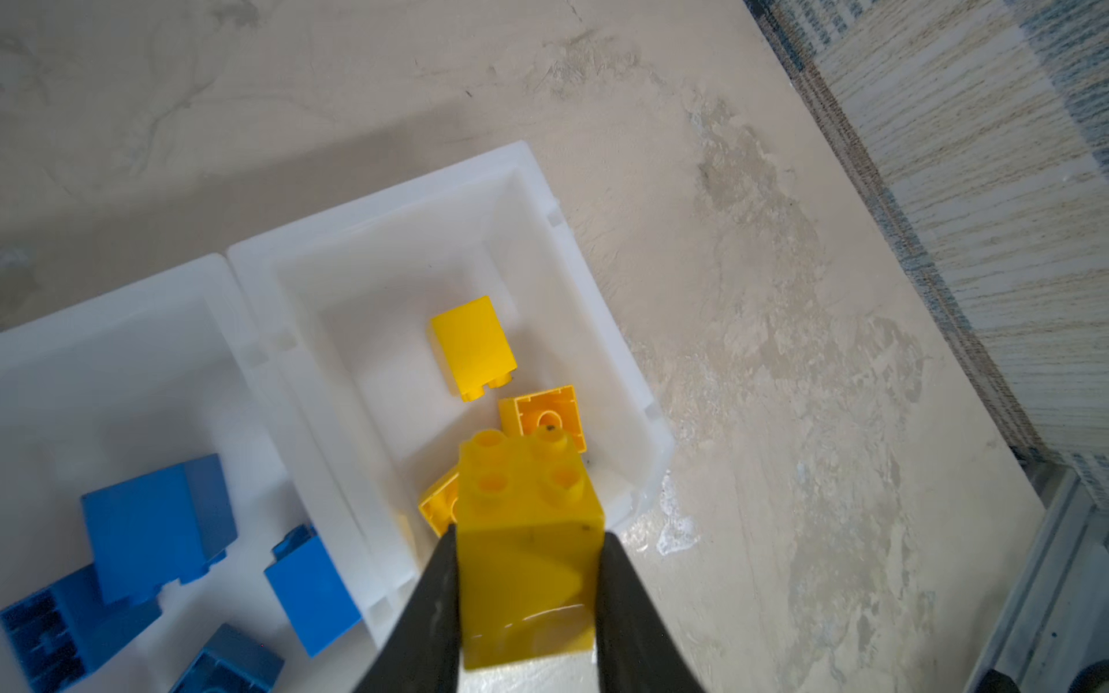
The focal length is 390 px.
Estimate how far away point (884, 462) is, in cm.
30.9
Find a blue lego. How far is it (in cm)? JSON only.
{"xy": [302, 576], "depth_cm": 16.0}
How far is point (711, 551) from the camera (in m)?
0.254
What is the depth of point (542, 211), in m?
0.167
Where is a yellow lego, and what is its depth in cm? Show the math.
Location: (529, 506)
Opposite edges: (456, 549), (602, 542)
Span in the image = √((602 - 456)² + (549 - 542)²) = 146 px
Physical span ≈ 3.0 cm
Distance = focal length × physical span / span in the image = 390 × 3.0 / 146 = 8.0 cm
